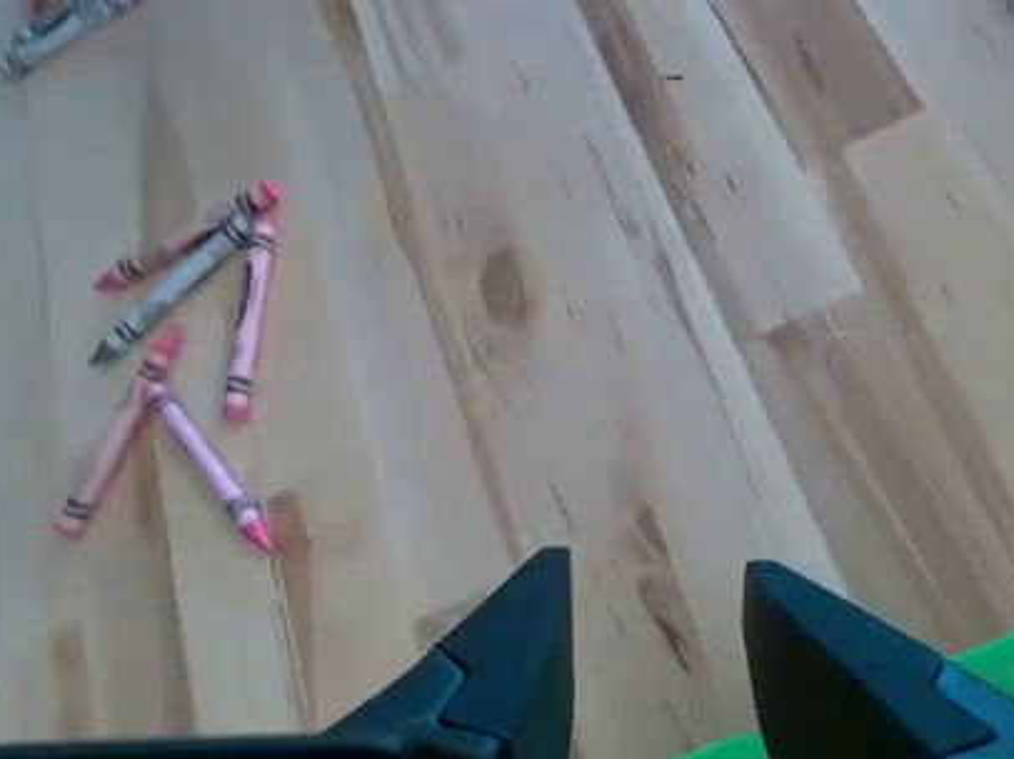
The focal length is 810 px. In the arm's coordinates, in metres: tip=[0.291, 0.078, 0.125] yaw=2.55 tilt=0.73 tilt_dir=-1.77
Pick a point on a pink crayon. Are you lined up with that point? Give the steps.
Pink crayon: at (101, 465)
Where the gripper would land if lowered vertically: (794, 654)
Gap right in the picture ≈ -0.261 m
Gap up in the picture ≈ 0.075 m
Picture right, in the arm's axes = (cos(yaw), sin(yaw)) = (cos(2.55), sin(2.55)) = (-0.830, 0.558)
Picture up, in the arm's axes = (-sin(yaw), cos(yaw)) = (-0.558, -0.830)
Move = gap right * picture right + gap up * picture up = -0.261 * (-0.830, 0.558) + 0.075 * (-0.558, -0.830) = (0.175, -0.208) m
Goal = tip + move = (0.291, 0.078) + (0.175, -0.208) = (0.466, -0.130) m
Length of the move = sqrt(0.175^2 + (-0.208)^2) = 0.272 m
Lined up (within 0.02 m)? 0.272 >= 0.02, so no
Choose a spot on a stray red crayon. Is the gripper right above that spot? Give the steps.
Stray red crayon: at (241, 508)
Where the gripper would land if lowered vertically: (794, 654)
Gap right in the picture ≈ -0.193 m
Gap up in the picture ≈ 0.054 m
Picture right, in the arm's axes = (cos(yaw), sin(yaw)) = (cos(2.55), sin(2.55)) = (-0.830, 0.558)
Picture up, in the arm's axes = (-sin(yaw), cos(yaw)) = (-0.558, -0.830)
Move = gap right * picture right + gap up * picture up = -0.193 * (-0.830, 0.558) + 0.054 * (-0.558, -0.830) = (0.130, -0.153) m
Goal = tip + move = (0.291, 0.078) + (0.130, -0.153) = (0.421, -0.075) m
Length of the move = sqrt(0.130^2 + (-0.153)^2) = 0.201 m
Lined up (within 0.02 m)? 0.201 >= 0.02, so no
